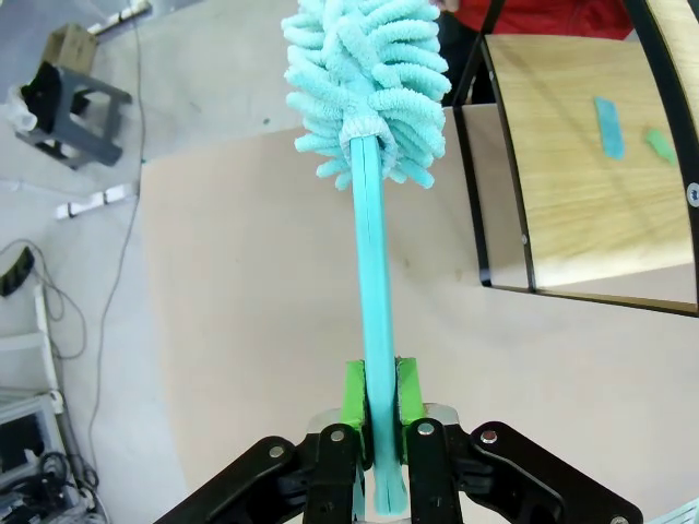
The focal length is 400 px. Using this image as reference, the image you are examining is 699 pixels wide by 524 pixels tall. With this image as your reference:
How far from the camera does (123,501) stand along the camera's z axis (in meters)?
1.359

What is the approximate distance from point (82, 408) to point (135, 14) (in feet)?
6.158

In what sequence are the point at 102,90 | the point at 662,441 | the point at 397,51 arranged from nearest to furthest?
the point at 397,51
the point at 662,441
the point at 102,90

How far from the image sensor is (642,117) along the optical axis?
0.246m

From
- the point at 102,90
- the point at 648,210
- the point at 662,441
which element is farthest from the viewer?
the point at 102,90

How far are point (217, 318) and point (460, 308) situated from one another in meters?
0.275

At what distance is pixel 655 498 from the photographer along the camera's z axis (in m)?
0.384

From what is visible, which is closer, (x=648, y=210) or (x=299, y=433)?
(x=648, y=210)

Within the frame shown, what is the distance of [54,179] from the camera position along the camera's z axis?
145.4 centimetres

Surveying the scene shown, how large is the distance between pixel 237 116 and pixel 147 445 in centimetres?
135.7

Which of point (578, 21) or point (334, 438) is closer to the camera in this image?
point (334, 438)

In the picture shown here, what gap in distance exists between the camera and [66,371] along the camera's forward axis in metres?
1.402

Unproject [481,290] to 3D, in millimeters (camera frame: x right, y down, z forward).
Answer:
(137, 24, 415)

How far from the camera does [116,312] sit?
1.380 metres

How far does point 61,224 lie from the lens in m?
1.423

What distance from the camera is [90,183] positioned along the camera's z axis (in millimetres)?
1432

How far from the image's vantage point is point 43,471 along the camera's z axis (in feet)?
3.823

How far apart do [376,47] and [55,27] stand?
258.3 centimetres

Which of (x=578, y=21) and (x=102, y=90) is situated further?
(x=102, y=90)

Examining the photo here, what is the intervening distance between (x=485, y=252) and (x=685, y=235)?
0.214 metres

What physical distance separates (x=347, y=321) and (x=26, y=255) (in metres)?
1.846

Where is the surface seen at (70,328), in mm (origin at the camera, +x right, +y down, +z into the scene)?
(-1236, 257, 1403)

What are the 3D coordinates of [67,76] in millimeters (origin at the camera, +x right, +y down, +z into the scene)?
(-1058, -707, 1058)
